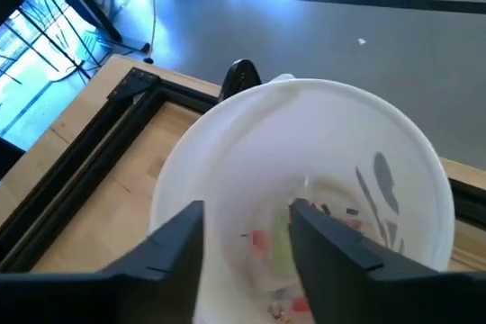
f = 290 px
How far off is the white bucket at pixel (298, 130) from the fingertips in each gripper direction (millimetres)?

right 42 mm; up 5 mm; forward 103 mm

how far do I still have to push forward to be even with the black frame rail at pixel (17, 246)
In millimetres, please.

184 mm

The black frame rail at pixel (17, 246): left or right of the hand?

left

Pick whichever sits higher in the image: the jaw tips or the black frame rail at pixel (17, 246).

the jaw tips

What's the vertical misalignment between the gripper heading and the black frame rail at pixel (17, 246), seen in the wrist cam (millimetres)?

down 154 mm

